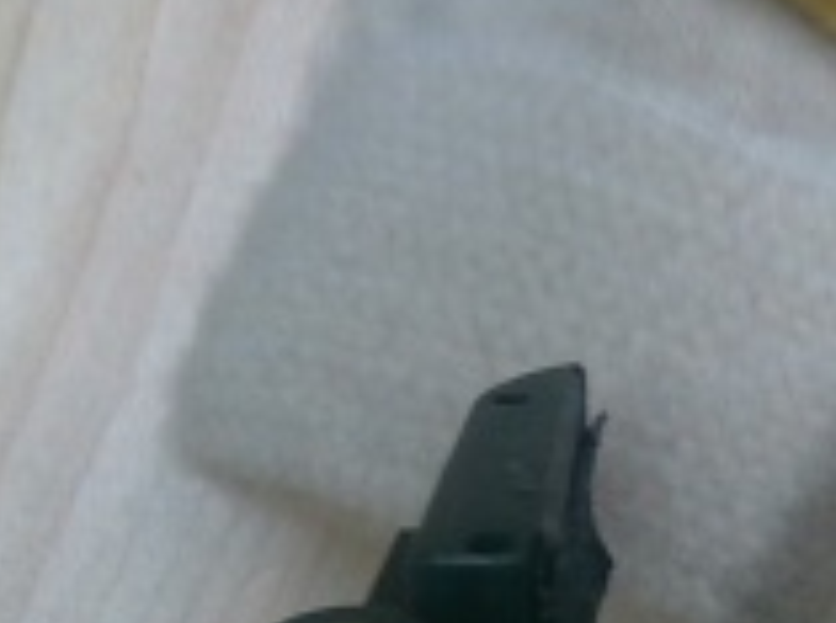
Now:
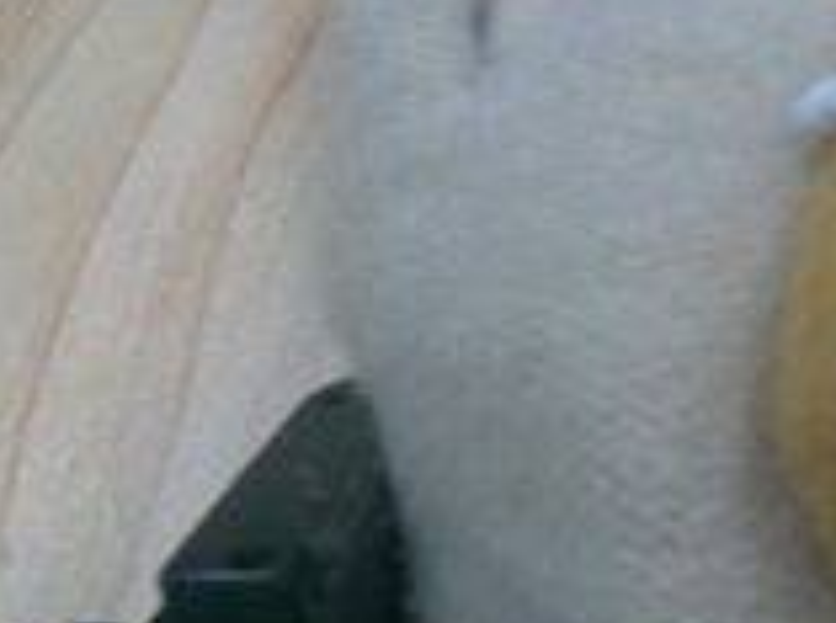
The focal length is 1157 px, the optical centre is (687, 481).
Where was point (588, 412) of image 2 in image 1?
out of view
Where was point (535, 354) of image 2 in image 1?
out of view
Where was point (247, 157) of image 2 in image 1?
out of view
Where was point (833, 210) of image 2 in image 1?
out of view
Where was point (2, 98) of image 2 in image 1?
out of view
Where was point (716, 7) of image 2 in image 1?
out of view
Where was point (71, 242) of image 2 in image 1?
out of view
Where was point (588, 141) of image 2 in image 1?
out of view
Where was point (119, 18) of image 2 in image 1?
out of view
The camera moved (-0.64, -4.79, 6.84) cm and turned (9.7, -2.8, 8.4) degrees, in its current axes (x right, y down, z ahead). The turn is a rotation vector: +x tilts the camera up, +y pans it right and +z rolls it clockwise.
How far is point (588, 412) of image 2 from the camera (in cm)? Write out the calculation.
Same point in image 1: out of view, so can't triangulate
Depth ≈ 7.7 cm
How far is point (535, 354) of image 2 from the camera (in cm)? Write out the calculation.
Same point in image 1: out of view, so can't triangulate
Depth ≈ 8.0 cm
